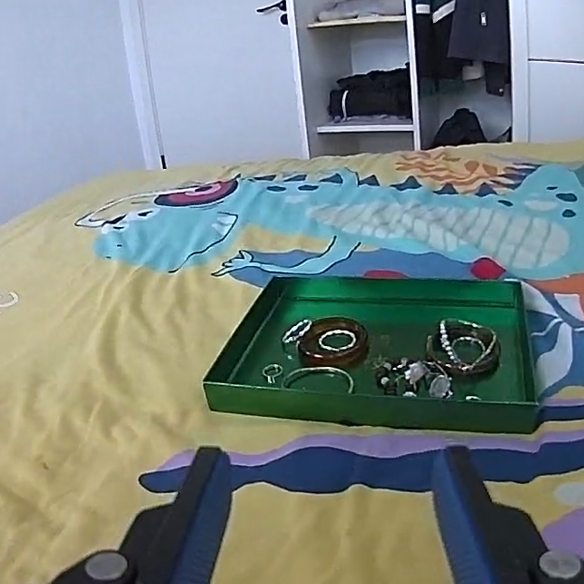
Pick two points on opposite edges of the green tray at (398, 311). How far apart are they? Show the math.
True span ≈ 31.3 cm
Opposite edges: (222, 350), (531, 357)
Apparent span = √((531 - 222)² + (357 - 350)²) = 309 px
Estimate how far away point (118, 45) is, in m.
2.419
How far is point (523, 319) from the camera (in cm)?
55.5
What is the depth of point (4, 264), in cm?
94.1
